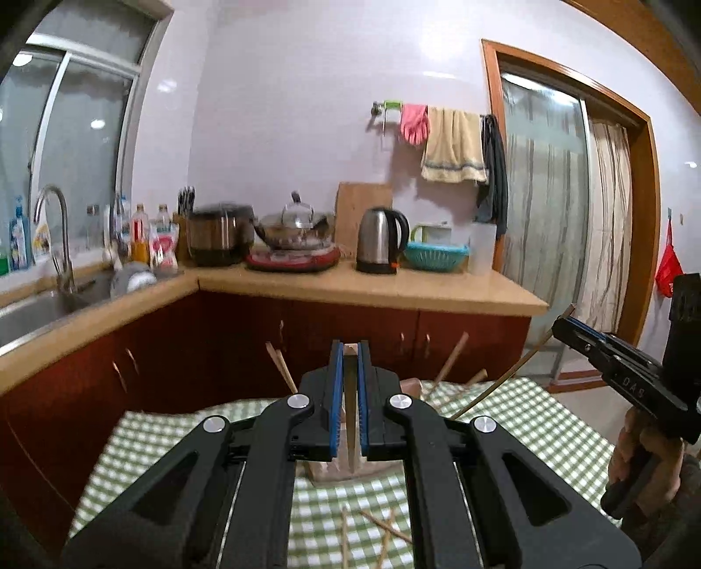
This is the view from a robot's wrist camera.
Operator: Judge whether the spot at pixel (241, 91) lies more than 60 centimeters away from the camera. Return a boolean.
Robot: True
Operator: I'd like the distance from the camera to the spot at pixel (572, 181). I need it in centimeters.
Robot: Depth: 119.3 centimeters.
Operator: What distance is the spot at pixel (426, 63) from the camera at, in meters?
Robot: I'd estimate 1.006 meters.
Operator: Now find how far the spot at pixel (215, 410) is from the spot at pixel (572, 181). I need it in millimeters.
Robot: Approximately 2067 millimeters.
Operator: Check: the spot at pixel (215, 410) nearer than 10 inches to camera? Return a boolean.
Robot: False
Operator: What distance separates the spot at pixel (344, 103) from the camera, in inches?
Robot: It's about 44.6 inches away.
